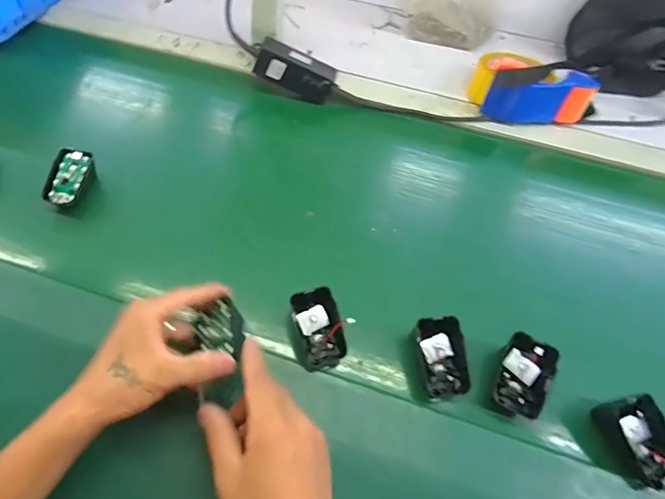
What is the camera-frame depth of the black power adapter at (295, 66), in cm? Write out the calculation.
Edge pixels: (257, 53), (332, 90)
Actual size parallel to the image plane ≈ 11.9 cm
Apparent size = √((332 − 257)² + (90 − 53)²) = 84 px
Focal length ≈ 430 px
Distance from the camera = focal length × actual size / apparent size = 430 × 11.9 / 84 = 60.9 cm
